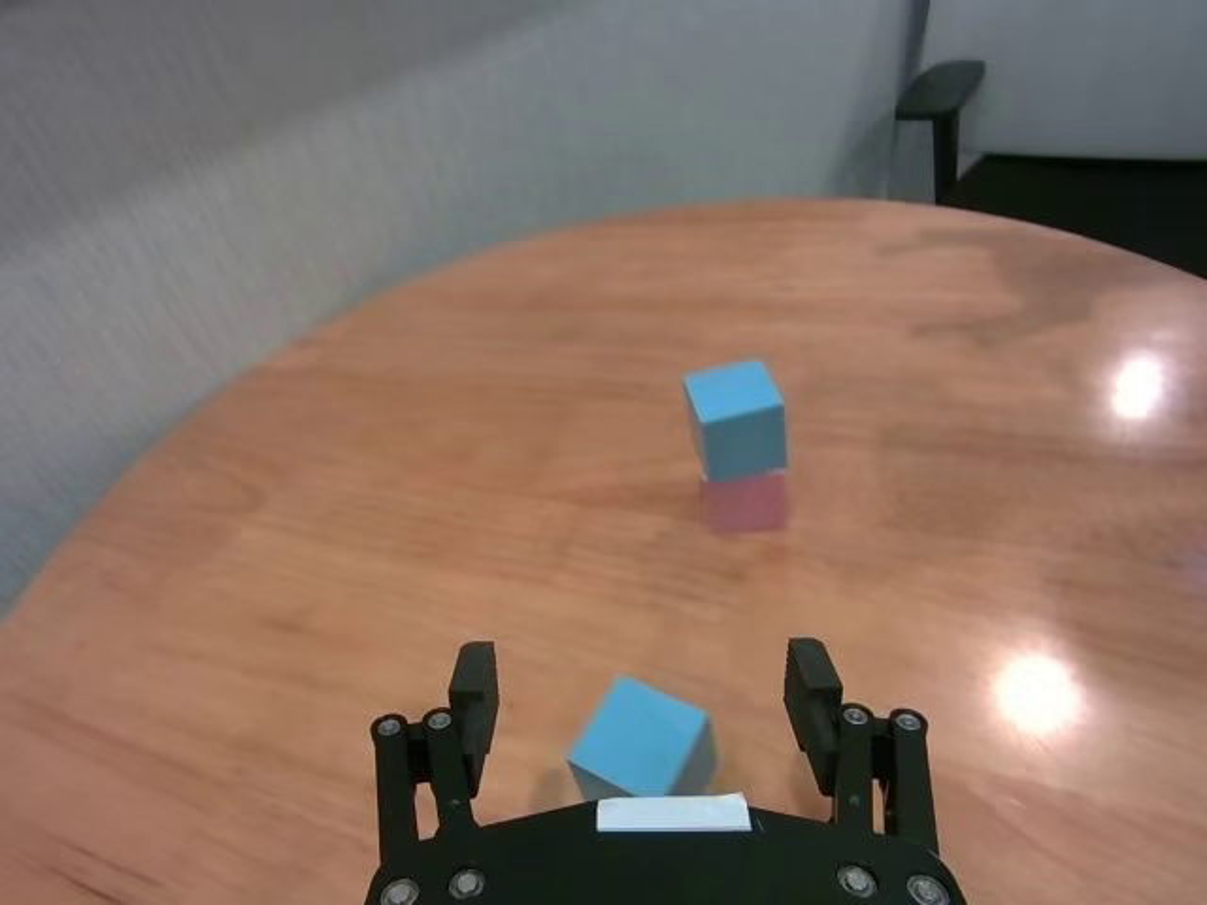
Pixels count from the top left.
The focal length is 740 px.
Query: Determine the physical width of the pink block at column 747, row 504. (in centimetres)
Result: Around 3.1 cm across.
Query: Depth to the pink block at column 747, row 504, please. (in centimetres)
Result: Around 28.3 cm.
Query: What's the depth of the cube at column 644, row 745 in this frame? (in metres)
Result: Around 0.202 m.
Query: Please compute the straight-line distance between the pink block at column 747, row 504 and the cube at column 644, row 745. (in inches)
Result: Approximately 4.4 in.
